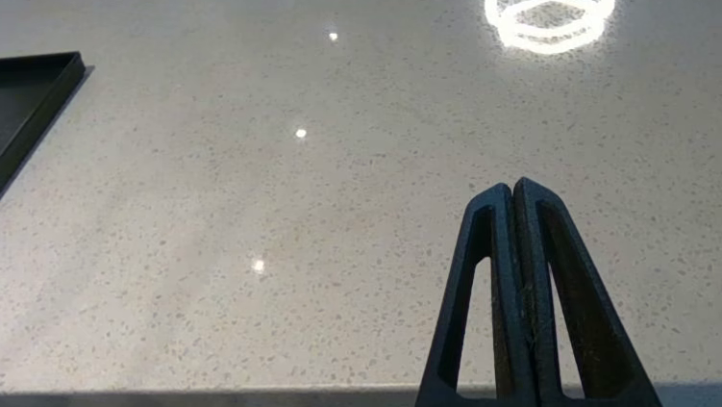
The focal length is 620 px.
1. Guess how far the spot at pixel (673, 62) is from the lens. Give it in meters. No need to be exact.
0.46 m
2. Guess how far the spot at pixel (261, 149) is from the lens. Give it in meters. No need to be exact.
0.50 m
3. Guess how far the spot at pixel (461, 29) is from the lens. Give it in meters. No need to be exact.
0.55 m
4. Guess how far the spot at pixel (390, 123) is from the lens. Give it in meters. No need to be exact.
0.48 m
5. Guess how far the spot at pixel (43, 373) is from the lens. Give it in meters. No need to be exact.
0.40 m
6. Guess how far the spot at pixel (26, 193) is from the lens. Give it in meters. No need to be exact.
0.52 m
